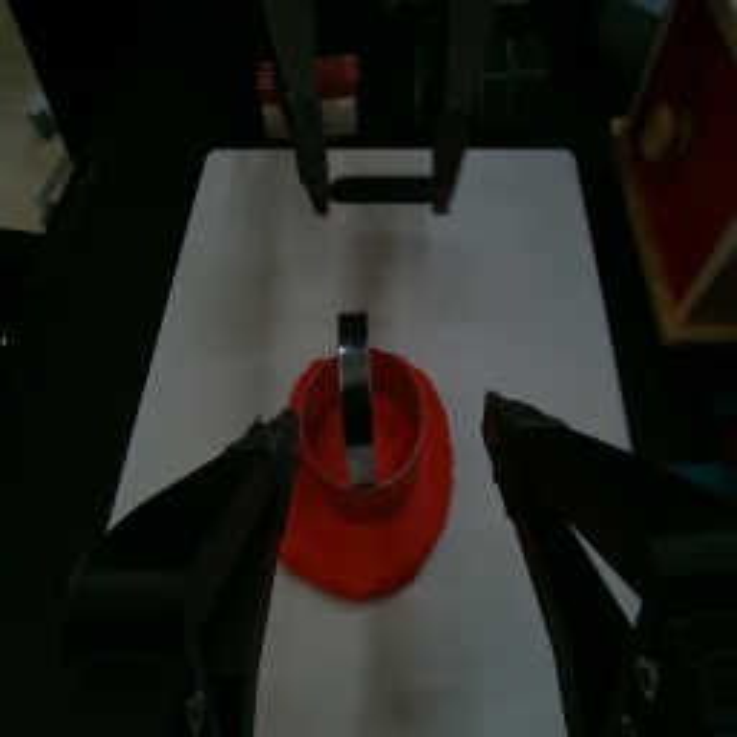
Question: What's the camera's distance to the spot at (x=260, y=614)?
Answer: 11 centimetres.

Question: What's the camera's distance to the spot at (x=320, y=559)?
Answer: 21 centimetres.

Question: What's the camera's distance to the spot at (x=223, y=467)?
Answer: 10 centimetres.

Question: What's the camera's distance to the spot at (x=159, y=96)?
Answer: 40 centimetres.

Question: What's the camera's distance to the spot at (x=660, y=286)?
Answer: 27 centimetres.

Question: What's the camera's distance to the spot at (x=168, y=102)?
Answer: 39 centimetres.

